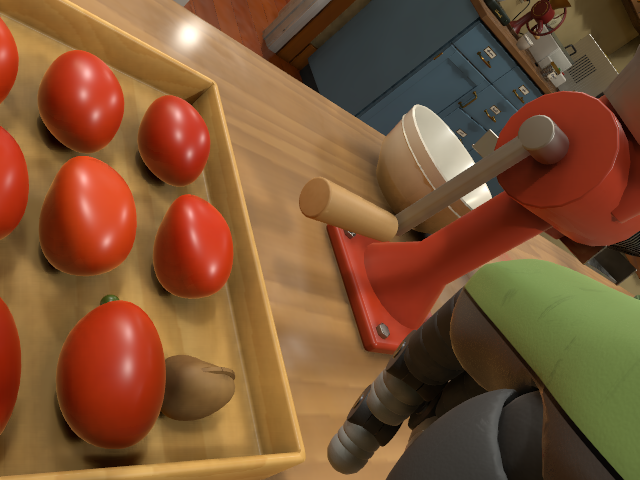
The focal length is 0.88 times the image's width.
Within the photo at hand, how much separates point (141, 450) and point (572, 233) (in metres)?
0.312

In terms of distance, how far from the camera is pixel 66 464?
0.680 ft

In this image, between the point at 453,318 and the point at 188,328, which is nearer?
the point at 453,318

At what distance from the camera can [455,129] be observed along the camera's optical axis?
287.2 centimetres

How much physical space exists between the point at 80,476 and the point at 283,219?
0.254m

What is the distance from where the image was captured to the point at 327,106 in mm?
595

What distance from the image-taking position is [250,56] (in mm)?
516

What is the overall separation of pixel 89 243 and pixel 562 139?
26.2cm

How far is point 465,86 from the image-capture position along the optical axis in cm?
261.6

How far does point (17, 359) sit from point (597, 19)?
12.263 feet

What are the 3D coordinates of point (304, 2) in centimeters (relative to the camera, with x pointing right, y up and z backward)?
(-7.3, 112.3, -268.9)

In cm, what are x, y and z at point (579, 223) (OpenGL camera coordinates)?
(16.8, 1.1, -36.9)

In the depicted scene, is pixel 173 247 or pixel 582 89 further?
pixel 582 89

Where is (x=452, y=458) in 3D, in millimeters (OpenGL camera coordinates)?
(20, -33, -85)

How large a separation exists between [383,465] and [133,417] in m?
0.204

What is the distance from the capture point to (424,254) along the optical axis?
0.437 metres

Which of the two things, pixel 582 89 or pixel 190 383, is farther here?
pixel 582 89

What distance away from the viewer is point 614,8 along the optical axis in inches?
126.45

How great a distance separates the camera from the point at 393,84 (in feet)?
8.191

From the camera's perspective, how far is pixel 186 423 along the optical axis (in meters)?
0.256

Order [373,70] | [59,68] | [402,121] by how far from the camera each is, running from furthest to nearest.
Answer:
[373,70]
[402,121]
[59,68]

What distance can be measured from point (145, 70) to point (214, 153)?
0.066m

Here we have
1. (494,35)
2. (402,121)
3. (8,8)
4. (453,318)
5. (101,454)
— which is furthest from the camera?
(494,35)
